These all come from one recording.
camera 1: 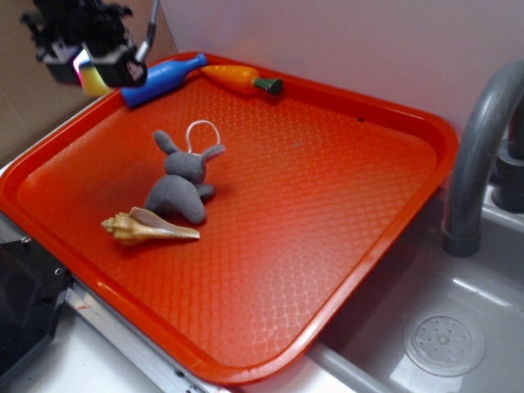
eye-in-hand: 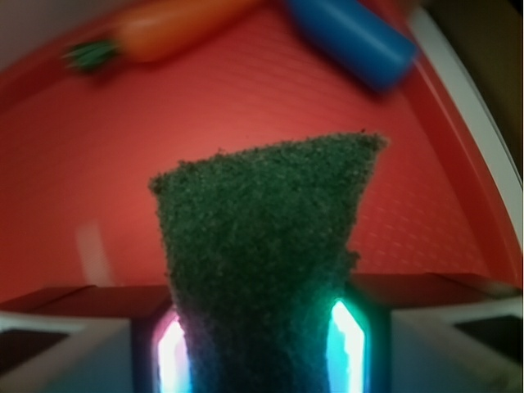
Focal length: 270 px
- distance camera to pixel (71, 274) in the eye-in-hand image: 16.3 centimeters
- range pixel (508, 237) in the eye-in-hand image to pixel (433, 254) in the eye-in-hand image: 4.9 centimeters
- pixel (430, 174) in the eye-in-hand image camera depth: 17.4 centimeters
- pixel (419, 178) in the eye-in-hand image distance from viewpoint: 17.4 centimeters
